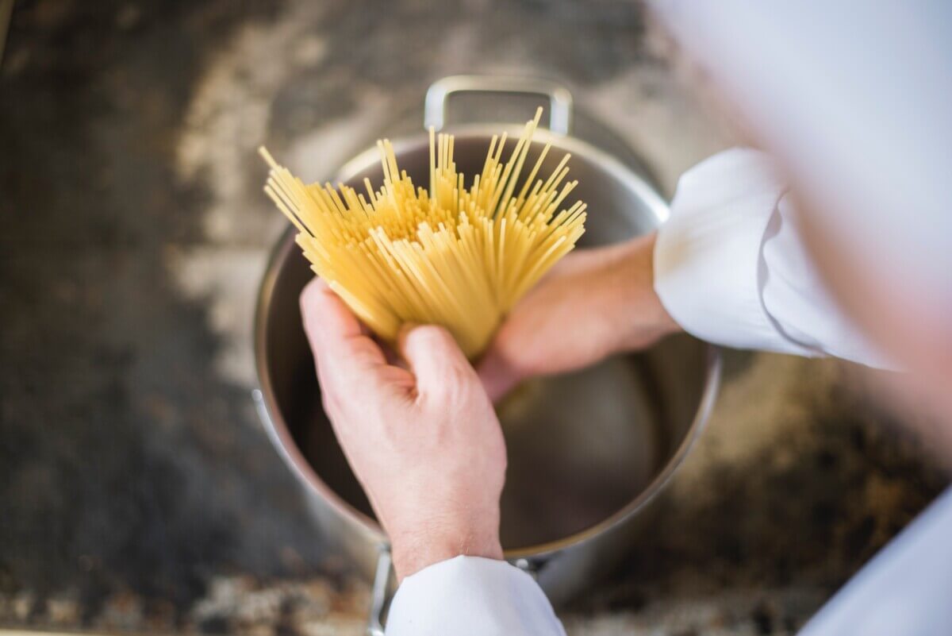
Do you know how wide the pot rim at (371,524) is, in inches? 9.6in
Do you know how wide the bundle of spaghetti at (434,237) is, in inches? 5.0in
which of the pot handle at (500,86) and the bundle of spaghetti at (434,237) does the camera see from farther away The pot handle
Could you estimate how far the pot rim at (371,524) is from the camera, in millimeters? 463mm
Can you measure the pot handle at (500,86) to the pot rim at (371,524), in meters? 0.337m
